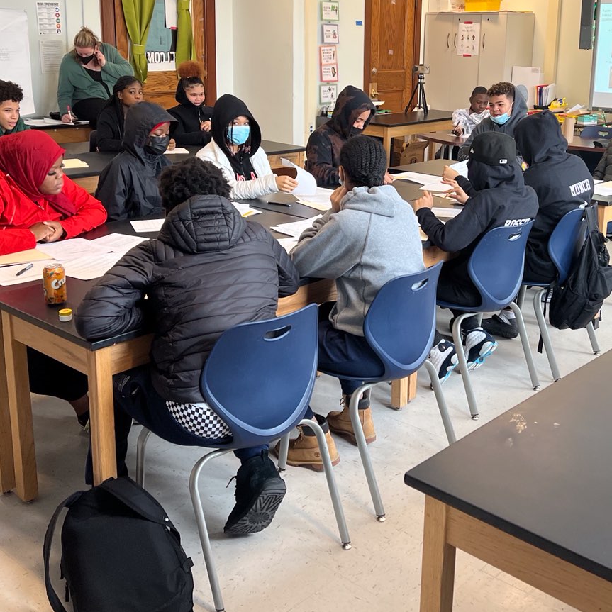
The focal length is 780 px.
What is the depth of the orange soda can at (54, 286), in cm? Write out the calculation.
Endpoints: (52, 262), (57, 305)
Actual size ≈ 12.3 cm
Size in pixels = sqrt((57 - 52)^2 + (305 - 262)^2) = 43 px
Distance = focal length * actual size / size in pixels = 780 * 12.3 / 43 = 223.1 cm
